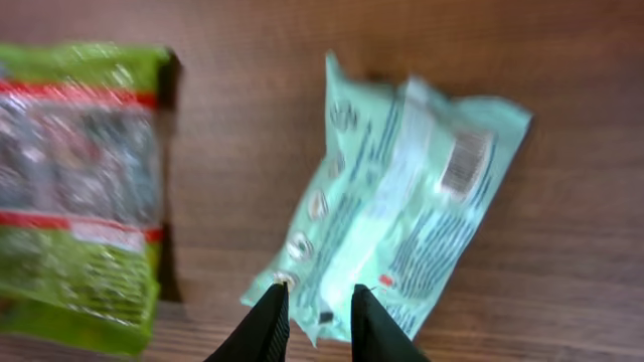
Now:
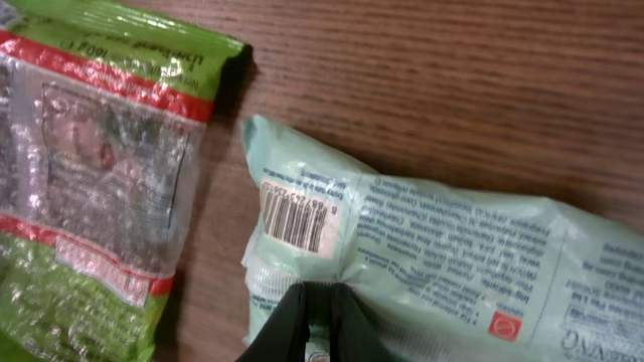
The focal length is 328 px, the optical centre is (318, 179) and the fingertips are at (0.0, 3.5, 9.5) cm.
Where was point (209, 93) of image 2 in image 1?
[152, 87]
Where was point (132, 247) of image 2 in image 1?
[126, 211]
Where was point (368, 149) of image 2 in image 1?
[275, 97]
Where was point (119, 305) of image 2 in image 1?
[126, 257]
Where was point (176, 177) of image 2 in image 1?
[145, 151]
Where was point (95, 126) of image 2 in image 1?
[80, 130]
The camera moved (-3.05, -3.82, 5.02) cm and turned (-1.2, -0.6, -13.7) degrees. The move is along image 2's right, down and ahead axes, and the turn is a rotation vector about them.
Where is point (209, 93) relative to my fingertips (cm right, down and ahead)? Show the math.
In image 1: (152, 87)
Lens distortion: small
Corrected for the turn = (152, 87) rotated by (1.2, 0.6, 13.7) degrees = (182, 44)
Shift in y = 44 − 93 = -49 px
Pixels from centre = 44 − 179 = -135 px
Depth = (focal length × move down − pixels from centre × move ahead) ÷ shift = (328 × (-3.82) − (-135) × 5.02) ÷ (-49) = (-1252.96 − (-677.7)) ÷ (-49) = -575.26 ÷ (-49) = 11.7 cm
Right of the camera = (x − centre x) × depth ÷ focal length = (209 − 318) × 11.7 ÷ 328 = -3.9 cm
Down from the camera = (y − centre y) × depth ÷ focal length = (93 − 179) × 11.7 ÷ 328 = -3.1 cm
Offset = (right, down, depth) − fingertips = (-3.9, -3.1, 11.7) − (0.0, 3.5, 9.5) = (-3.9, -6.6, 2.2) cm
Between the fingers? no
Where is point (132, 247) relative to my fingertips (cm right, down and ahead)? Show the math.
In image 1: (126, 211)
Lens distortion: small
Corrected for the turn = (126, 211) rotated by (1.2, 0.6, 13.7) degrees = (129, 158)
Shift in y = 158 − 247 = -89 px
Pixels from centre = 158 − 179 = -21 px
Depth = (focal length × move down − pixels from centre × move ahead) ÷ shift = (328 × (-3.82) − (-21) × 5.02) ÷ (-89) = (-1252.96 − (-105.42)) ÷ (-89) = -1147.54 ÷ (-89) = 12.9 cm
Right of the camera ≈ -7.5 cm
Down from the camera ≈ 2.7 cm
Offset = (right, down, depth) − fingertips = (-7.5, 2.7, 12.9) − (0.0, 3.5, 9.5) = (-7.5, -0.8, 3.4) cm
Between the fingers? no
